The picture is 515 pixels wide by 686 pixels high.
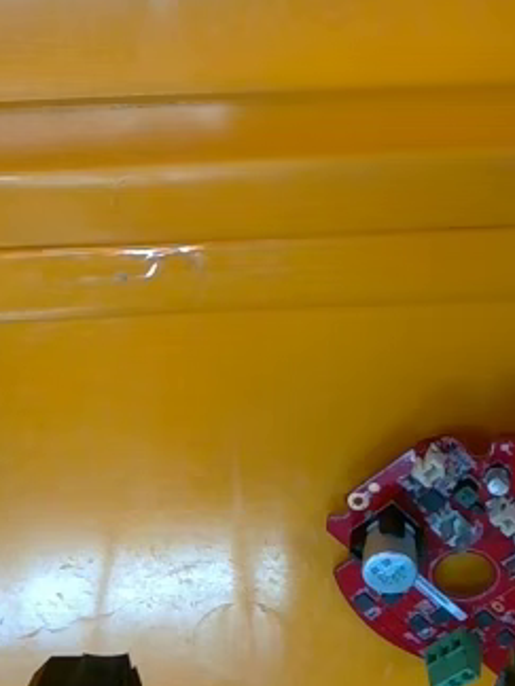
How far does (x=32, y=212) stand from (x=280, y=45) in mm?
83

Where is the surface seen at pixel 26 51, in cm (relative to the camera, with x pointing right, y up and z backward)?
(-5.7, 7.3, -20.8)

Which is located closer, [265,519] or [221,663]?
[265,519]

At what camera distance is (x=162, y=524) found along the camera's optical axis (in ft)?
0.851

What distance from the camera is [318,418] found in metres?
0.243

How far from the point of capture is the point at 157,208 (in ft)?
0.512

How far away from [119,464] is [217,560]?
44mm

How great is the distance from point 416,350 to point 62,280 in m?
0.109

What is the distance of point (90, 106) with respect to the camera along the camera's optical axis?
0.211m

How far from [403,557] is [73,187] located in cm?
13.9

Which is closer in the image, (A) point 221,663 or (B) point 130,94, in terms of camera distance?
(B) point 130,94

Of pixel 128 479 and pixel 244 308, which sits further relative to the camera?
pixel 128 479

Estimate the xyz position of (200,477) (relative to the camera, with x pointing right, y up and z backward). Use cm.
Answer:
(-1.7, -4.0, -25.2)

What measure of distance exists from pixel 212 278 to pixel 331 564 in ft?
0.441

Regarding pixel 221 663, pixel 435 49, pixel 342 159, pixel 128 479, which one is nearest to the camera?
pixel 342 159

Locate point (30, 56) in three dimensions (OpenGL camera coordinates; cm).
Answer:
(-5.6, 7.2, -20.8)

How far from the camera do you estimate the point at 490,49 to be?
0.201m

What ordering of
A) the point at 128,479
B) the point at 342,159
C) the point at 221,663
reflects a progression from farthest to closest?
the point at 221,663
the point at 128,479
the point at 342,159

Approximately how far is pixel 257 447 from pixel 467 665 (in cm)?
9.4

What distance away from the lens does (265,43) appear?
0.204 m

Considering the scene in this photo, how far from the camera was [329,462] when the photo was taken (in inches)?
9.79

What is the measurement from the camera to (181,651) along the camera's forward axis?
0.279m

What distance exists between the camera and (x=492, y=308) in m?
0.227
